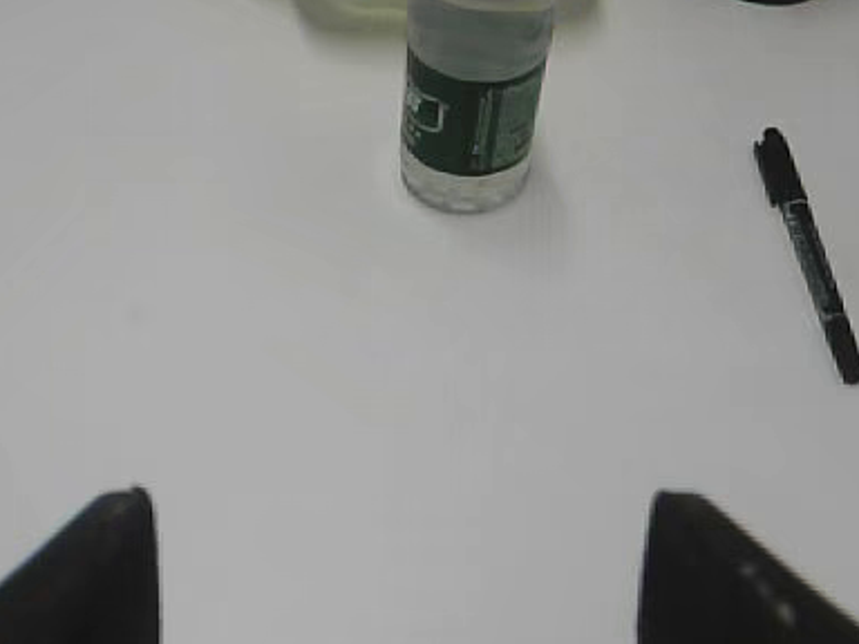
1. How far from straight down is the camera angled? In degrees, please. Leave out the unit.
39
